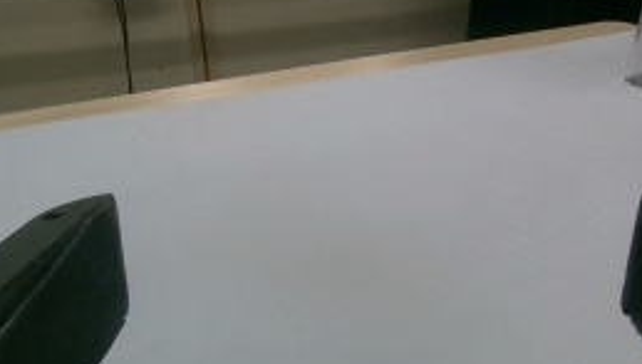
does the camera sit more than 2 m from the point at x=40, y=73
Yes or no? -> No.
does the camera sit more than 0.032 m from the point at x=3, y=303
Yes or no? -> Yes.
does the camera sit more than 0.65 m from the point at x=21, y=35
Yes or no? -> Yes.
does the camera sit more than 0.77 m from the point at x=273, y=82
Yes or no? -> No.
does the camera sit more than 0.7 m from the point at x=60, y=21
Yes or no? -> Yes.
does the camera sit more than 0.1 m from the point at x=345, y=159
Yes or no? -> Yes.
